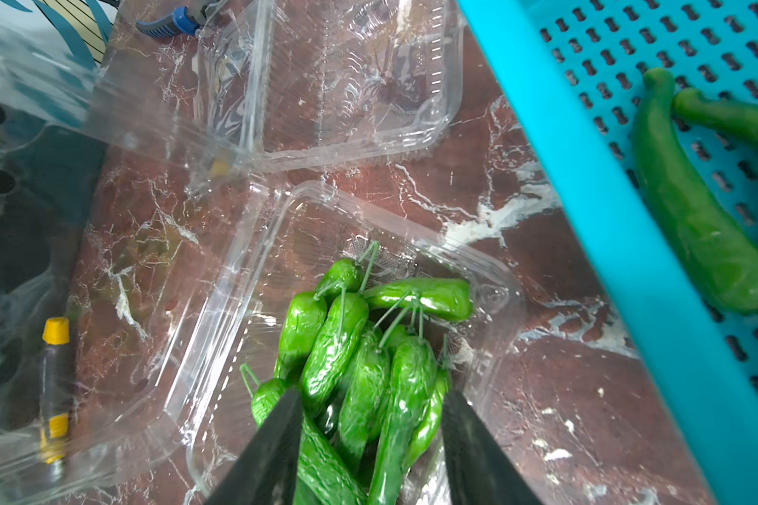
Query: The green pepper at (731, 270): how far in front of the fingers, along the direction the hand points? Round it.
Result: 4 centimeters.
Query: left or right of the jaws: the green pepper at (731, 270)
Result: Right.
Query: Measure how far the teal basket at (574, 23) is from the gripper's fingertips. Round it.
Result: 21 centimeters.
